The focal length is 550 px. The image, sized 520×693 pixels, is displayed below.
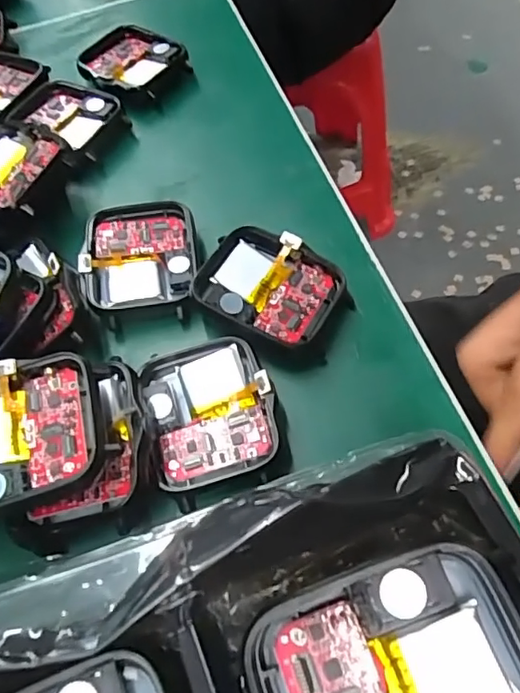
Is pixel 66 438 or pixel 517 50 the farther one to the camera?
pixel 517 50

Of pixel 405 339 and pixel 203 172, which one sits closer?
pixel 405 339

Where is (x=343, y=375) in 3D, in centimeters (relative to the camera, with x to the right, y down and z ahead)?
(2.6, 0.9, 16.9)

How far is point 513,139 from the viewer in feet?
3.913

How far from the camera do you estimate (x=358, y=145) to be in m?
1.230

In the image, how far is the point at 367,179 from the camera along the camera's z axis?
1.009m

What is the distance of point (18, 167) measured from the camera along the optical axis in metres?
0.199

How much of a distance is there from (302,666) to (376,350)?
0.334 feet

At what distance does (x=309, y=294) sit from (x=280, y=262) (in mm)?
15

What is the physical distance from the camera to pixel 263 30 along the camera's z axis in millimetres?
639

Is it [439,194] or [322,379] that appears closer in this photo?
[322,379]

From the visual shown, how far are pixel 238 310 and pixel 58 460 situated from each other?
0.067 metres

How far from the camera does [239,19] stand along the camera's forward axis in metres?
0.261

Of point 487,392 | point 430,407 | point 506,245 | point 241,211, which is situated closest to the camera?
point 430,407

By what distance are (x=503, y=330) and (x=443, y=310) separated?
170mm

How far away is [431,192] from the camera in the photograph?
3.780ft

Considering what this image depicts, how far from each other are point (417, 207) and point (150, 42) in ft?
3.156

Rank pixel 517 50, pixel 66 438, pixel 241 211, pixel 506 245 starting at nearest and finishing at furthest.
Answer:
1. pixel 66 438
2. pixel 241 211
3. pixel 506 245
4. pixel 517 50

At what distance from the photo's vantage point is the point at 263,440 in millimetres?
152

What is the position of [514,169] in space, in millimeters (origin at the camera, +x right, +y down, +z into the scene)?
(528, -369, 1146)

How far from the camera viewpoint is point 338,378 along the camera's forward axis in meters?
0.169

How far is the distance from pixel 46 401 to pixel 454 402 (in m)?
0.113

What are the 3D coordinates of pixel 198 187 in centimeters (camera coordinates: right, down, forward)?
(-2.4, -6.1, 21.3)
